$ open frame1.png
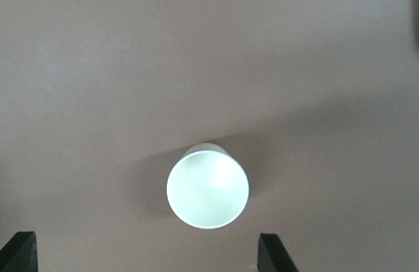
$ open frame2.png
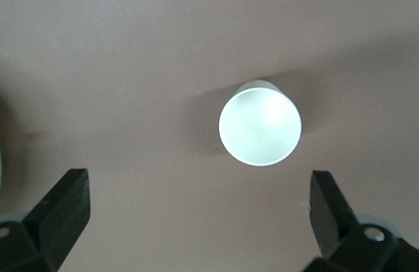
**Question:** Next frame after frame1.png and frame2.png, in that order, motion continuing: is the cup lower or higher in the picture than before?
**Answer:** Higher.

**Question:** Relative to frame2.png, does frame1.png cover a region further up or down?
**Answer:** Up.

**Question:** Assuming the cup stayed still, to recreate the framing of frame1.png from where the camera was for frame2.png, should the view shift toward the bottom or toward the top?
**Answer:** Toward the top.

